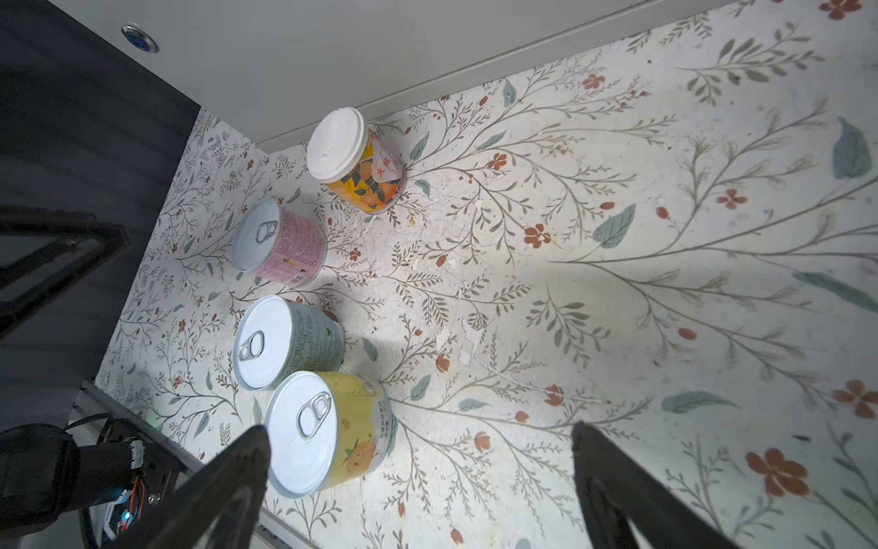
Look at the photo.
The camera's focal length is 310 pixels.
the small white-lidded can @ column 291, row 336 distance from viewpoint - 24.5 centimeters.
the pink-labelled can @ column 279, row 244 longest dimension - 9.4 centimeters.
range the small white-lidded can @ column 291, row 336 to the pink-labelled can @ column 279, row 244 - 9.5 centimeters.
